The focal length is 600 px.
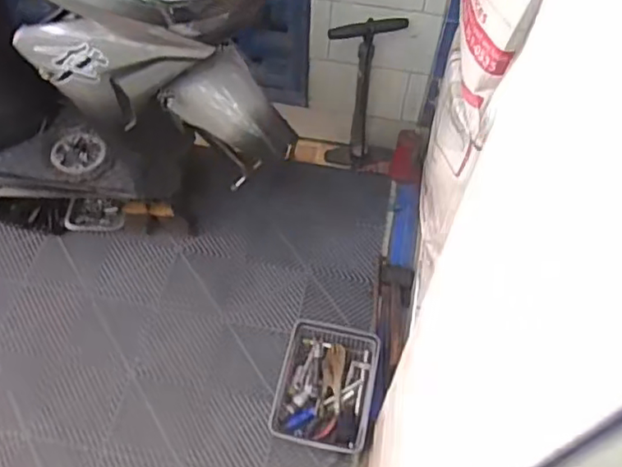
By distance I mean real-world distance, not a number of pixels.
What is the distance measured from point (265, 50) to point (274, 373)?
1005 millimetres

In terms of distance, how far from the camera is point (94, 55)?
1112 millimetres

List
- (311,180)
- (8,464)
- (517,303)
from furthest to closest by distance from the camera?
(311,180)
(8,464)
(517,303)

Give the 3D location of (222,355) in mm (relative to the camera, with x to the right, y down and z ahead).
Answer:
(-237, 325, 1606)

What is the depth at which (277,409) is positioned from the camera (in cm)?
147.2

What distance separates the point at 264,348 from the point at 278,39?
94.5 cm

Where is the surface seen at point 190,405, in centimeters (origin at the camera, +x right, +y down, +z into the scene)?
(-30.7, 43.7, 153.1)

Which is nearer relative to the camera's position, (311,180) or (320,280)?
(320,280)

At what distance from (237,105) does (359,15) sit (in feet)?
1.803

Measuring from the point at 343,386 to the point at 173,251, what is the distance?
0.643m

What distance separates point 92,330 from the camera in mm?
1635

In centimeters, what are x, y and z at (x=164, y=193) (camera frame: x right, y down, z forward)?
(-37.6, -10.2, 154.9)

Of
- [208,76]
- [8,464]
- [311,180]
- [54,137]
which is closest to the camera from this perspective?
[208,76]

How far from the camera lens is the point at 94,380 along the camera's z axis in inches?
61.26

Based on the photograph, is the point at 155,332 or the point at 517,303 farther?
the point at 155,332

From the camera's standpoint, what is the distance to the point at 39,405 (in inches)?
59.73

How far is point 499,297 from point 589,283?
0.193 meters

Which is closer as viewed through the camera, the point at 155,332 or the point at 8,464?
the point at 8,464

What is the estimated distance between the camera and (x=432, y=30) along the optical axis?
1661mm

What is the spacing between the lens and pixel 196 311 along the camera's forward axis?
1.682 m

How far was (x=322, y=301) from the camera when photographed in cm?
168.5

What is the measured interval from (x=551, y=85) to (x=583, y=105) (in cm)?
7.4

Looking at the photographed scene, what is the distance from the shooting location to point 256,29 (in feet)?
6.076
